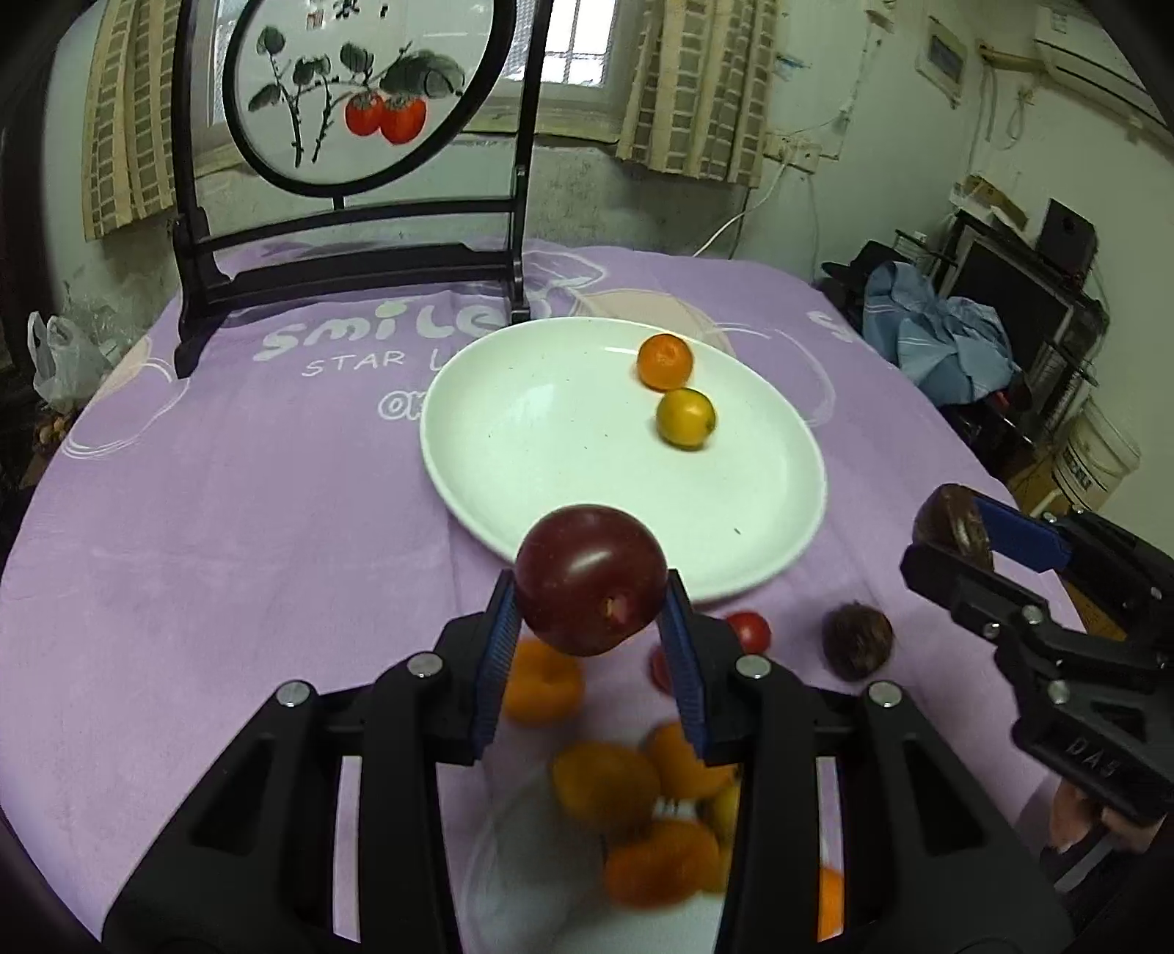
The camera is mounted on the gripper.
Query: Relative to the camera, where is the yellow citrus? Axes are x right, y down, z forward; units are cm.
Result: (6.3, -3.0, 28.0)
Query: I need the 3D location of the dark red plum in the camera's coordinate frame (x right, y down, z forward). What is it in cm?
Result: (0.1, 2.5, 9.6)
